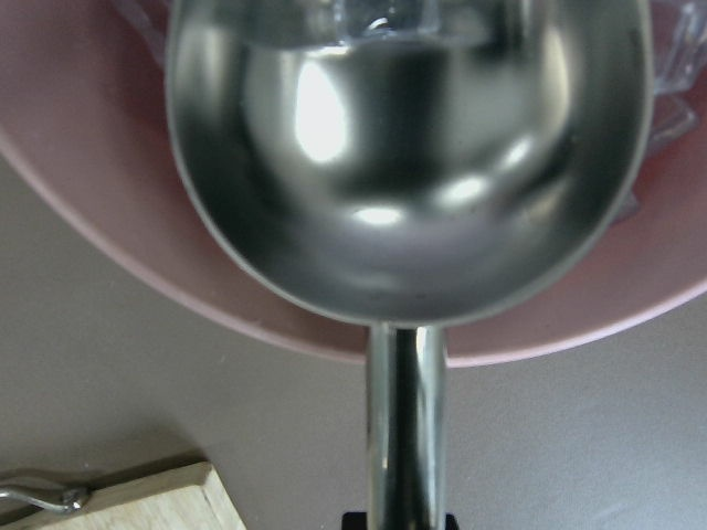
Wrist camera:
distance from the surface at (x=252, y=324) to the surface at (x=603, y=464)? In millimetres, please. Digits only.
202
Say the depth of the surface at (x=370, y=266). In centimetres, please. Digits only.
10.7
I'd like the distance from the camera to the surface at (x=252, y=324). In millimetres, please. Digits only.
124
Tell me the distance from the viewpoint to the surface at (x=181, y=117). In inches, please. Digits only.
4.1
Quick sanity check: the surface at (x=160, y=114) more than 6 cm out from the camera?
Yes
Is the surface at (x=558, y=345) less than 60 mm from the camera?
No
